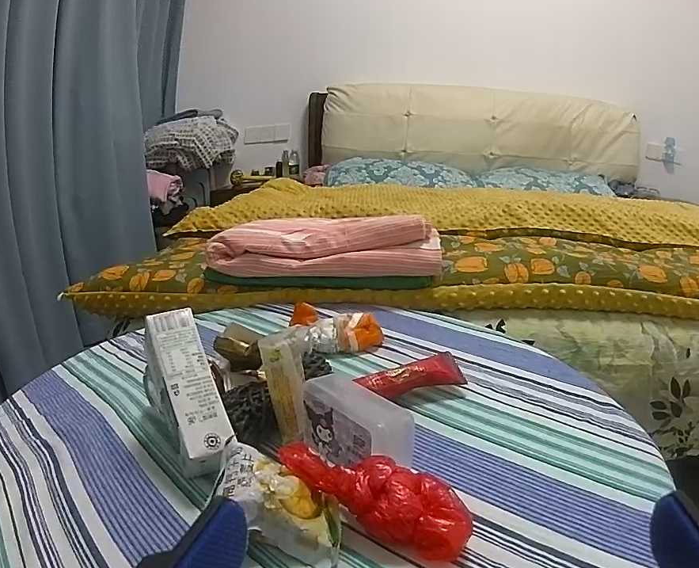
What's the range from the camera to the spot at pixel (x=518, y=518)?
roughly 11.1 in
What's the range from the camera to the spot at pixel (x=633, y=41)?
roughly 88.4 in
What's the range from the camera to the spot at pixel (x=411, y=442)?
roughly 12.5 in
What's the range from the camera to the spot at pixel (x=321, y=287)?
roughly 27.7 in
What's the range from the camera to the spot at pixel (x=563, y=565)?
roughly 9.3 in
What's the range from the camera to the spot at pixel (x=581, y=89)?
roughly 93.8 in
